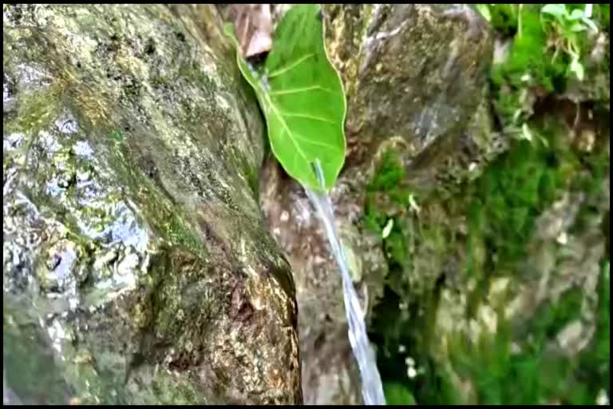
ok so the point at (33, 236) and the point at (269, 152), which one is further away from the camera in this shot
A) the point at (269, 152) B) the point at (33, 236)
Answer: A
Tell me the distance between the camera and the mossy rock located at (136, 216).
A) 47.8 inches B) 27.9 inches C) 16.3 inches D) 81.9 inches
Answer: B
Give the 3D distance separating the point at (110, 175) and the mossy rock located at (136, 216).
A) 0.8 inches B) 1.4 inches C) 0.5 inches
Answer: B
The point at (33, 236) and the point at (34, 81): distance?
A) 4.7 inches B) 2.1 inches
Answer: A
